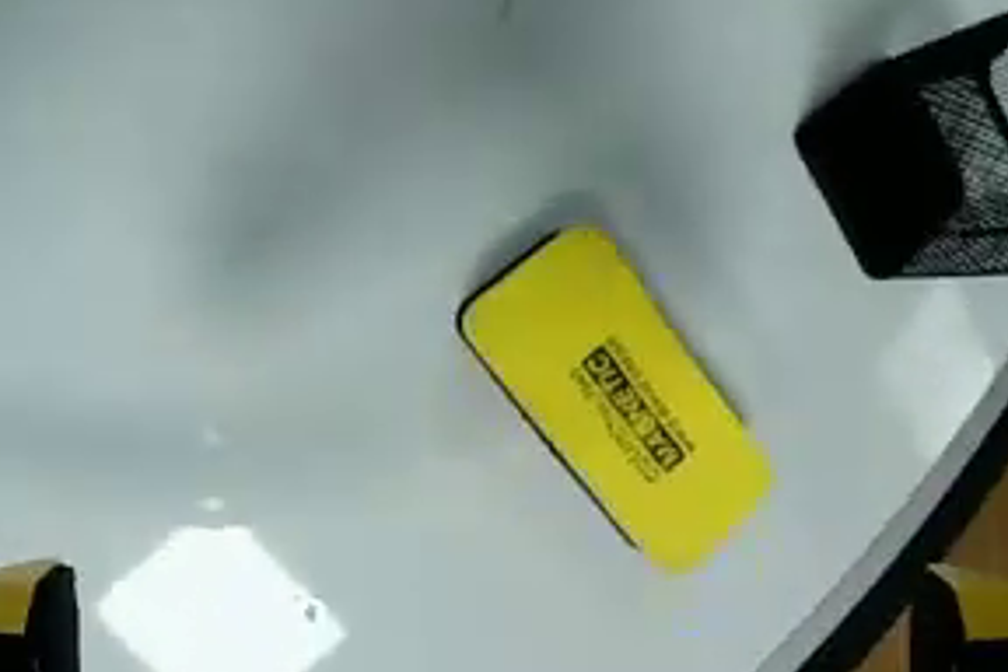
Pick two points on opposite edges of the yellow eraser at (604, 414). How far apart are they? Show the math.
True size ≈ 5.0 cm
Endpoints: (556, 452), (687, 351)
Size in pixels = sqrt((687 - 556)^2 + (452 - 351)^2) = 165 px
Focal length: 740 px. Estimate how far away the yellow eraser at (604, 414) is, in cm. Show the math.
Distance = focal length * true size / size in pixels = 740 * 5.0 / 165 = 22.4 cm
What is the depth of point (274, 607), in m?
0.209
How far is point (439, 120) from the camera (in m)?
0.230
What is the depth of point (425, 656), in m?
0.219
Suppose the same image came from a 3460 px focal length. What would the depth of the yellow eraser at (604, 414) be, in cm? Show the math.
Distance = focal length * true size / size in pixels = 3460 * 5.0 / 165 = 104.8 cm
